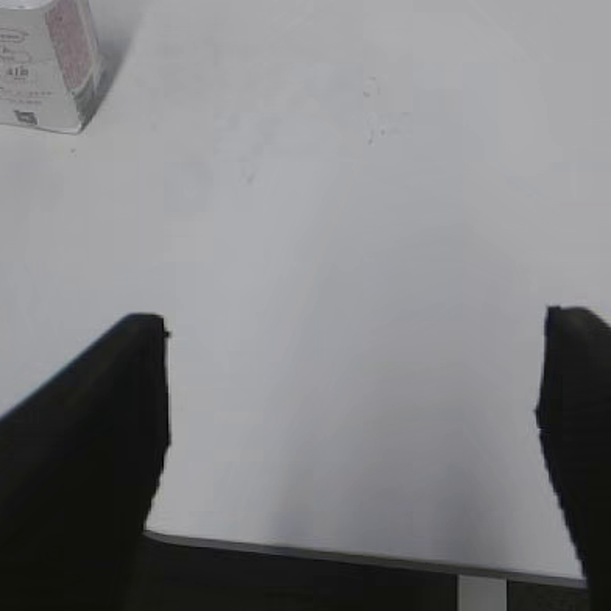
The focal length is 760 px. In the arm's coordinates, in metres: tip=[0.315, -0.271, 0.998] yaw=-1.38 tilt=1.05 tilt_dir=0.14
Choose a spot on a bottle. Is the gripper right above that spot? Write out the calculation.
Bottle: at (19, 44)
Spot straight below the gripper: (305, 608)
Gap right in the picture ~ -0.151 m
Gap up in the picture ~ 0.246 m
Picture right, in the arm's axes = (cos(yaw), sin(yaw)) = (cos(-1.38), sin(-1.38)) = (0.190, -0.982)
Picture up, in the arm's axes = (-sin(yaw), cos(yaw)) = (0.982, 0.190)
Move = gap right * picture right + gap up * picture up = -0.151 * (0.190, -0.982) + 0.246 * (0.982, 0.190) = (0.213, 0.195) m
New position = tip + move = (0.315, -0.271) + (0.213, 0.195) = (0.528, -0.076) m
Distance to move = sqrt(0.213**2 + 0.195**2) = 0.289 m
Lined up (within 0.02 m)? 0.289 >= 0.02, so no
